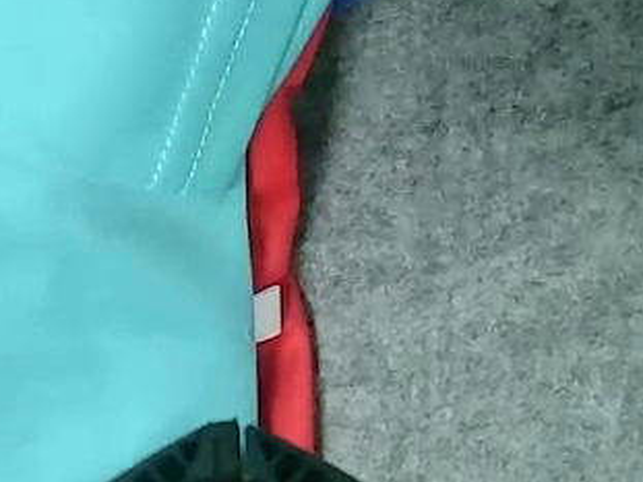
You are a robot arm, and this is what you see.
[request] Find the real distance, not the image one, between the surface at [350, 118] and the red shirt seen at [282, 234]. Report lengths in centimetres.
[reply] Around 3.7 centimetres.
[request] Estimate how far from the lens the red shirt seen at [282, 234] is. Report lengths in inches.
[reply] I'd estimate 8.8 inches.
